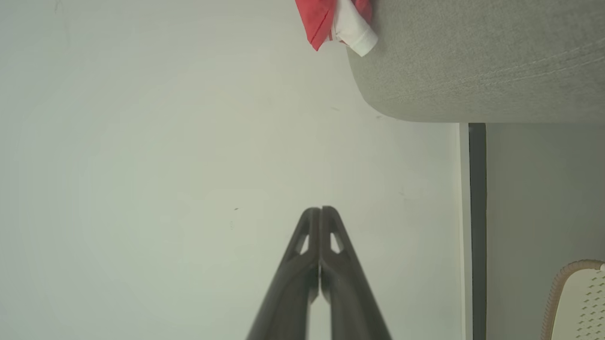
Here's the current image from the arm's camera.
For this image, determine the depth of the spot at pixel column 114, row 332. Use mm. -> 661
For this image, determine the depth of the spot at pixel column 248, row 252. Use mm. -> 663
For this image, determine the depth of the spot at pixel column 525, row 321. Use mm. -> 522
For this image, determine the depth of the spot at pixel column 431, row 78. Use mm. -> 249
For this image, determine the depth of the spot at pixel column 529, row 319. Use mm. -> 511
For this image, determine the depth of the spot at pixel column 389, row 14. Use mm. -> 271
